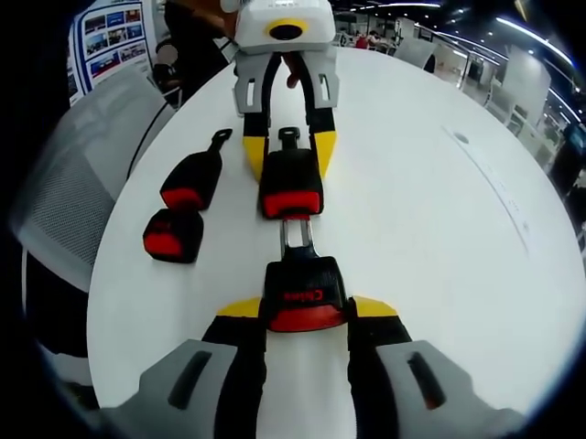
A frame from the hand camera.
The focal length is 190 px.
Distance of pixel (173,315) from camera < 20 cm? yep
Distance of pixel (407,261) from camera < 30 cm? yep
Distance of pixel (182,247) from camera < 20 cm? yep
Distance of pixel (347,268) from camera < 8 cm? nope
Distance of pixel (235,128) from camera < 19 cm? nope
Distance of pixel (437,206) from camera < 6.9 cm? nope
